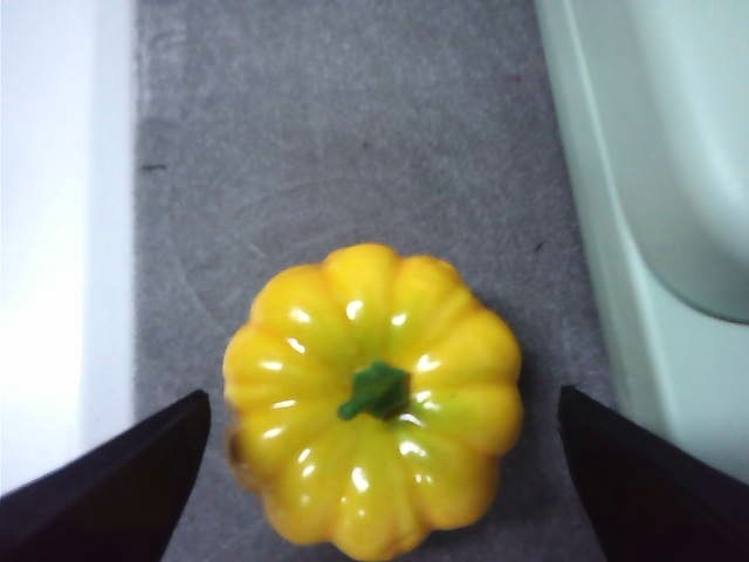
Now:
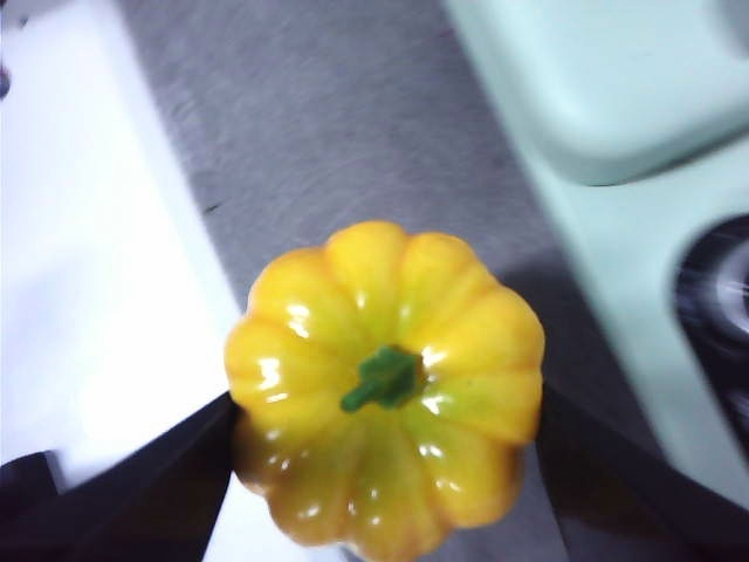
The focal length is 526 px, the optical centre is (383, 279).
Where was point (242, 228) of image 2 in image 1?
[183, 207]
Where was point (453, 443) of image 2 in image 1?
moved
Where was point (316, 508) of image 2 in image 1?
moved
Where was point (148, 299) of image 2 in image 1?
[12, 252]
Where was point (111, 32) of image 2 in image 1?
out of view
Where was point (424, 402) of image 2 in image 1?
moved
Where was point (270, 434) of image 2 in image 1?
moved
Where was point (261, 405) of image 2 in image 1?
moved
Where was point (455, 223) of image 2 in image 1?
hidden
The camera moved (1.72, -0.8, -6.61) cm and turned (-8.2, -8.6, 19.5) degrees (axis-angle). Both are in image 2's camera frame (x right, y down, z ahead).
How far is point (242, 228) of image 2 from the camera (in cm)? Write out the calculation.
Same point in image 1: (183, 207)
Lens distortion: small
Without the rotation = (183, 207) rotated by (8.2, 8.6, -19.5) degrees = (240, 192)
Parallax in y = 192 − 228 = -36 px
Pixels from centre = 192 − 279 = -87 px
Depth = (focal length × move down − pixels from centre × move ahead) / parallax = (526 × (-0.8) − (-87) × (-6.61)) / (-36) = (-420.8 − 575.07) / (-36) = -995.87 / (-36) = 27.7 cm
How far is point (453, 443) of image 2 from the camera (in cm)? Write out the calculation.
Same point in image 1: it moved, so can't triangulate
Estimated depth ≈ 10.4 cm
